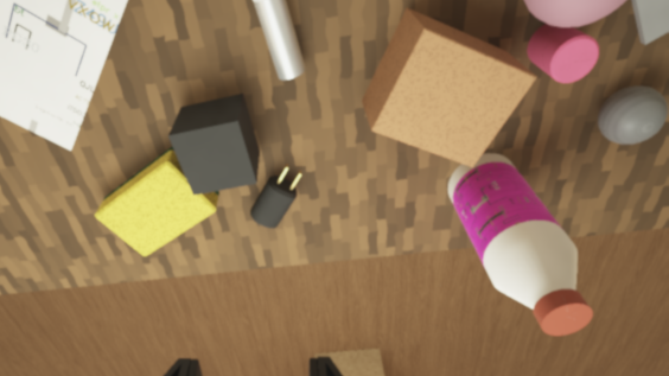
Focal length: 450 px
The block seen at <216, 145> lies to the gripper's left.
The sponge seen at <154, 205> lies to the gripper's left.
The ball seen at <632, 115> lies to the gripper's right.
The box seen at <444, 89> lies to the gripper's right.
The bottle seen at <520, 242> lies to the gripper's right.
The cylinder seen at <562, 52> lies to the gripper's right.
